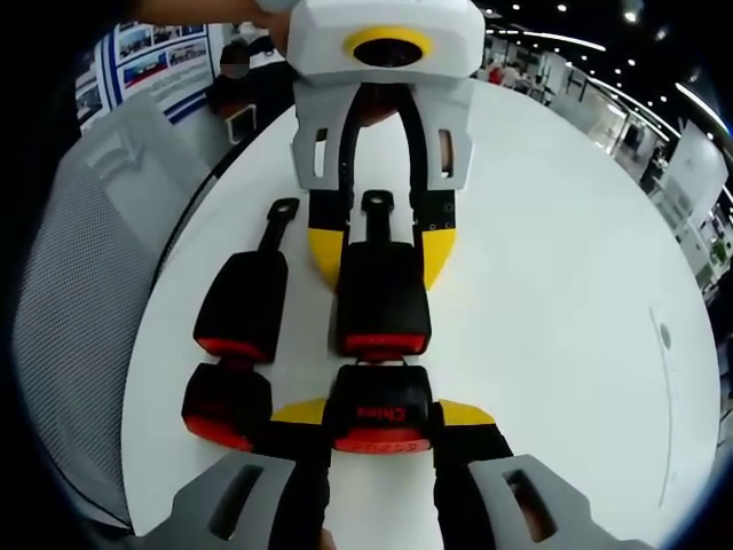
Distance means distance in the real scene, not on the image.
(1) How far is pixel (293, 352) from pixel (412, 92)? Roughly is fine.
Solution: Close to 7 inches.
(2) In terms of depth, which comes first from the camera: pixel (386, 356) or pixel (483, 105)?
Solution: Pixel (386, 356) is in front.
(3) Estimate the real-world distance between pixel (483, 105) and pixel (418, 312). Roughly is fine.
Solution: It comes to 29 inches.
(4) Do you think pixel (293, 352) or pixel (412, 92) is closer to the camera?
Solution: Pixel (412, 92) is closer to the camera.
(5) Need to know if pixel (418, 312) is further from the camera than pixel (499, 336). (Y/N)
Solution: N
